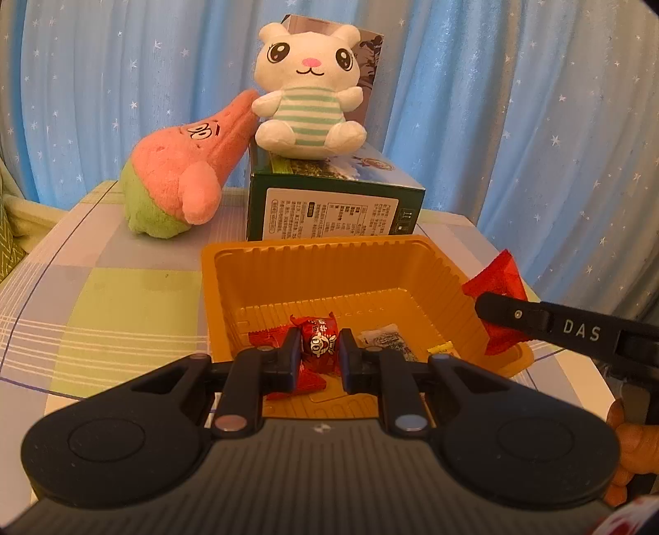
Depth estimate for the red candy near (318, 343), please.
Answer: around 14.4 cm
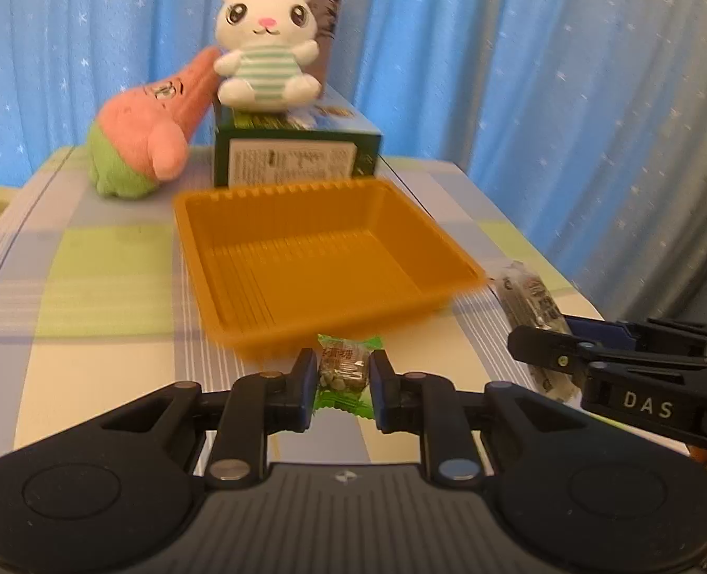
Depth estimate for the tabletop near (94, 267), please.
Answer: around 36.5 cm
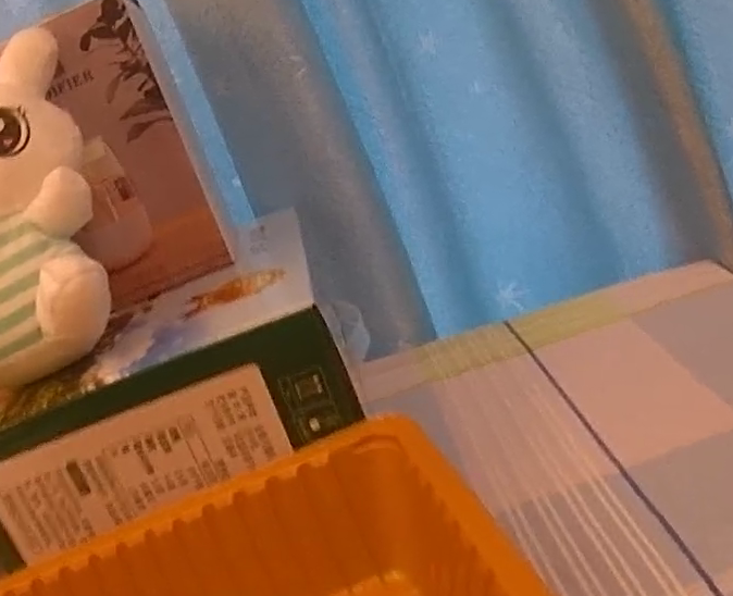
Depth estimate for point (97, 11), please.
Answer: around 44.2 cm
